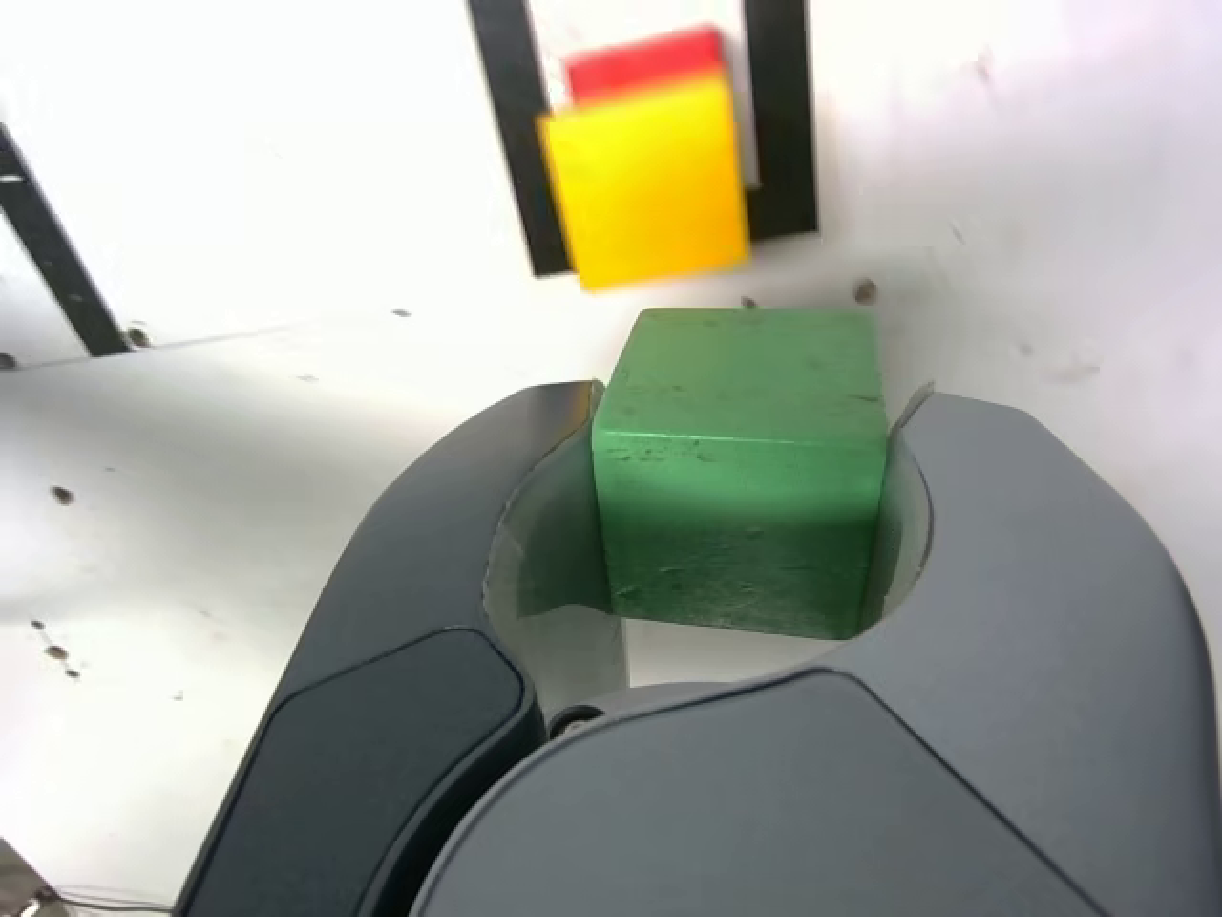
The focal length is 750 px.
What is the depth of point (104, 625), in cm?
38.7
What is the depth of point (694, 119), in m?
0.16
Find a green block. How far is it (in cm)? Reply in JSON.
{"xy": [743, 526], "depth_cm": 10.8}
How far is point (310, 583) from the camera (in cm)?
35.4
